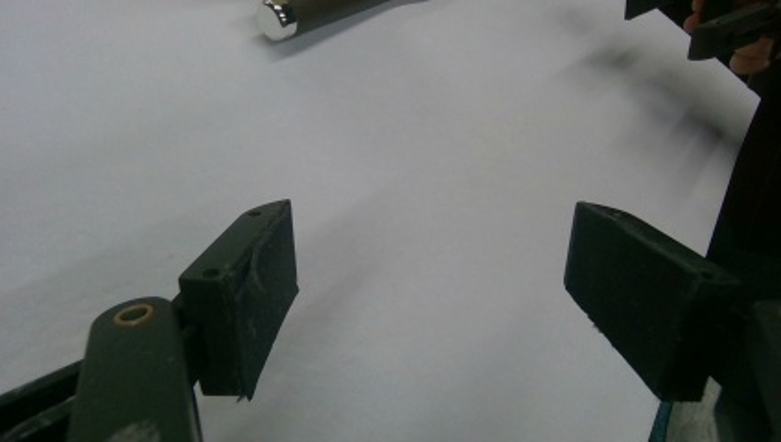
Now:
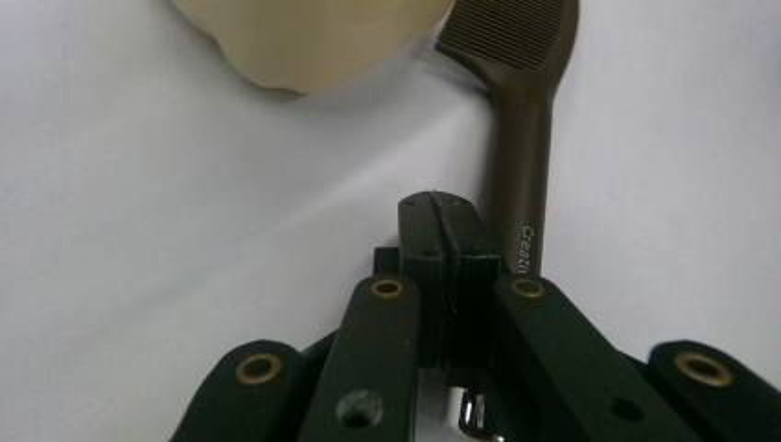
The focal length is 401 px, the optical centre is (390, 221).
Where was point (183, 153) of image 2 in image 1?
out of view
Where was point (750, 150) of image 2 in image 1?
[525, 42]
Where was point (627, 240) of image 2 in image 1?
[436, 53]
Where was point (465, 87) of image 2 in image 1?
out of view
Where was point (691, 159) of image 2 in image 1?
[486, 36]
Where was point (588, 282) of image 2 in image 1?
[410, 60]
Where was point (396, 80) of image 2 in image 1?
out of view
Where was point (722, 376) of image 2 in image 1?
on the gripper
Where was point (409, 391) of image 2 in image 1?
on the gripper
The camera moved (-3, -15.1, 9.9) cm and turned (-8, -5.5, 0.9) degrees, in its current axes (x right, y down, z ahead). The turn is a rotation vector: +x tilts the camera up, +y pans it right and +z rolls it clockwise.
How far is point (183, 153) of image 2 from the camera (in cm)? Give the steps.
Match in image 1: out of view, so can't triangulate
Estimated depth ≈ 10.5 cm
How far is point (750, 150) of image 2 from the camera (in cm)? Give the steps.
Match in image 1: (525, 42)
Lens distortion: small
With the camera's turn undone = (525, 42) rotated by (8, 5.5, -0.9) degrees = (579, -42)
Parallax in y = -42 − 150 = -192 px
Pixels from centre = -42 − 221 = -263 px
Depth = (focal length × move down − pixels from centre × move ahead) / parallax = (401 × (-15.1) − (-263) × 9.9) / (-192) = (-6055.1 − (-2603.7)) / (-192) = -3451.4 / (-192) = 18.0 cm
